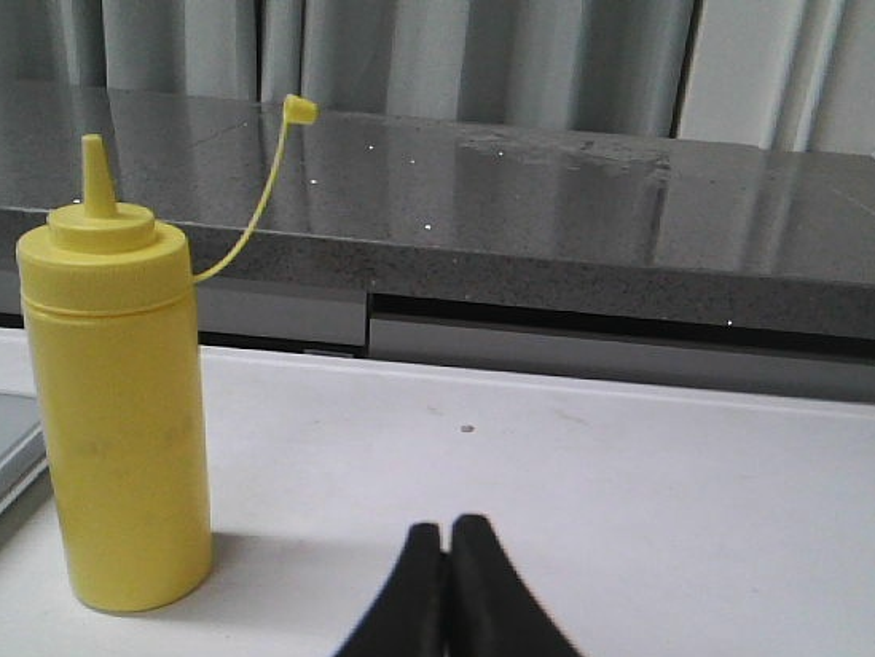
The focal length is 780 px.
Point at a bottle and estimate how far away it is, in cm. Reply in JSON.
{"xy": [107, 283], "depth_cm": 28.4}
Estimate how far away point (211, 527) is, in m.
0.408
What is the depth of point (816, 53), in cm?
104.2
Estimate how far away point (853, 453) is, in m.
0.527
